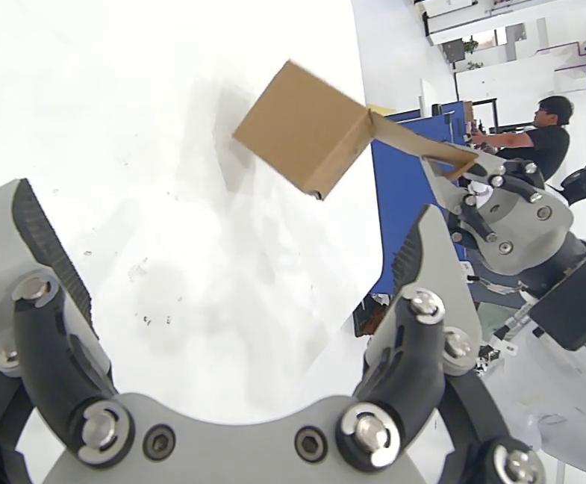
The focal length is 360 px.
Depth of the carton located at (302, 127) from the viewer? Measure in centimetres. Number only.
29.5
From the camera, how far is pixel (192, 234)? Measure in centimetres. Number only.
28.2
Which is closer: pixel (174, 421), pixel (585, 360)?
pixel (174, 421)
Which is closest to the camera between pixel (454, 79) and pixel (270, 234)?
pixel (270, 234)
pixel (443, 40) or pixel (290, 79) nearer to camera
pixel (290, 79)
